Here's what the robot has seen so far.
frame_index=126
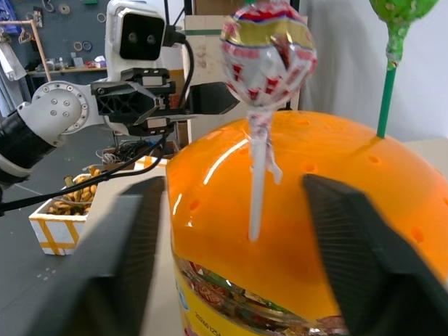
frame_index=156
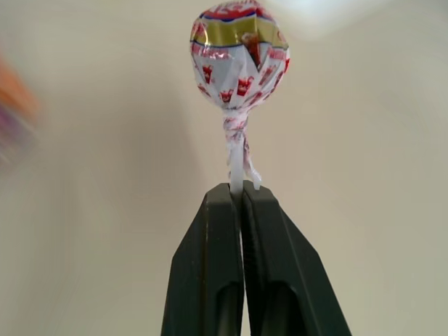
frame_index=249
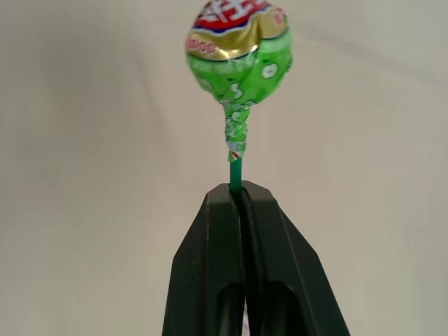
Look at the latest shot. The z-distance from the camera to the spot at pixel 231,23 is 7.8 cm.
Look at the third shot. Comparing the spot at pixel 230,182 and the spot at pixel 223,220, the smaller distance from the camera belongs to the spot at pixel 223,220.
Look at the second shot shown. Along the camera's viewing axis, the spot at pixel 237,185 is 9.0 cm out.
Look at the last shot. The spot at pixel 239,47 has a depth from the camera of 7.7 cm.
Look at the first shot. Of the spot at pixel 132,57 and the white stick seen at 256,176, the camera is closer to the white stick seen at 256,176.
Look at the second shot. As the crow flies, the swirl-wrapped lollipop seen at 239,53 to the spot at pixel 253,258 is 5.7 cm.
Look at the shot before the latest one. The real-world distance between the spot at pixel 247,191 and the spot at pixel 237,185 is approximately 0.6 cm.
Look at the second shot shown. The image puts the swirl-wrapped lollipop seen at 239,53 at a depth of 8.3 cm.
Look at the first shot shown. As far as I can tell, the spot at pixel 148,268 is 7.7 cm from the camera.
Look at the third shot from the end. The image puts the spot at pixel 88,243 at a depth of 6.7 cm.
